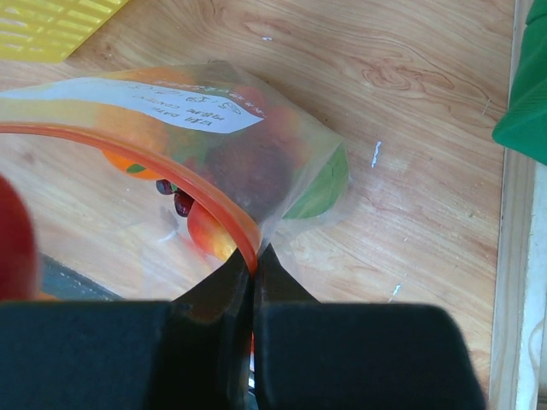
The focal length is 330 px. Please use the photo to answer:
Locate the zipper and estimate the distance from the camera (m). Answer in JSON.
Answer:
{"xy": [205, 200], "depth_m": 0.097}

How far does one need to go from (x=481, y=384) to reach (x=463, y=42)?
340mm

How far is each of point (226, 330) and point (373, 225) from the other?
305mm

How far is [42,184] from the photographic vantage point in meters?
0.415

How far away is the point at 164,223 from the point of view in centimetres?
38.8

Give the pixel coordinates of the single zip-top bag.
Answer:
(282, 171)

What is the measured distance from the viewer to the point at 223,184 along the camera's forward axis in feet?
0.356

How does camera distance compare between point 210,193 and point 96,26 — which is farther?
point 96,26

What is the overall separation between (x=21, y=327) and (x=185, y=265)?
375 millimetres

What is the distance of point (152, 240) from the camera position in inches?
15.60

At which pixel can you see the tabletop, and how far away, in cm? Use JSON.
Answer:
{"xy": [411, 85], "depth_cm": 30.4}

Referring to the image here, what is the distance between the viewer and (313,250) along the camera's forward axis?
35.6cm

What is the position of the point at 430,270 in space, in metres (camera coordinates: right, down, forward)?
(0.161, 0.068, 0.333)

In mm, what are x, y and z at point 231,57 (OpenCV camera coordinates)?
(-40, -147, 335)

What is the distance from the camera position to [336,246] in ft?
1.146

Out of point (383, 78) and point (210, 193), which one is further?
point (383, 78)

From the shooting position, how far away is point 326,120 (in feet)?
1.071

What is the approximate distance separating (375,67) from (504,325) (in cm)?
26.9

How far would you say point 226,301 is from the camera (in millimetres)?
79
